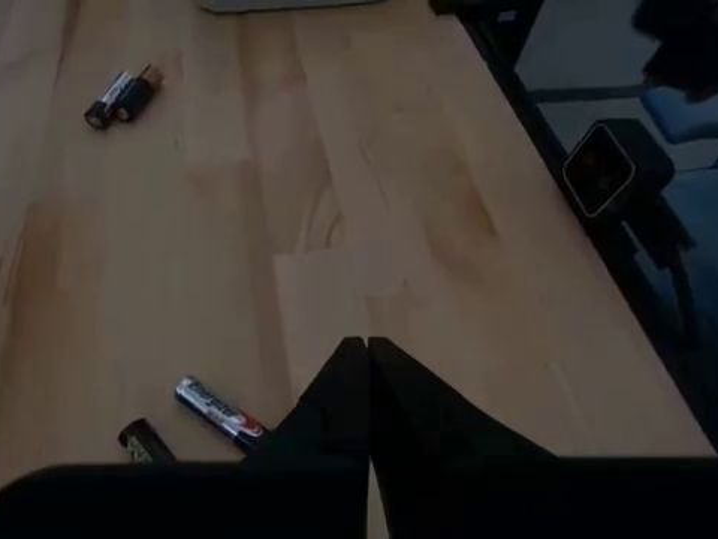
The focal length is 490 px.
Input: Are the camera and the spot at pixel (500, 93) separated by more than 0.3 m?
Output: yes
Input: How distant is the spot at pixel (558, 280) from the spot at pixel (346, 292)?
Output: approximately 0.127 m
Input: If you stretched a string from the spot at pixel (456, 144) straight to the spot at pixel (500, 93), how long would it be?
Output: approximately 0.075 m
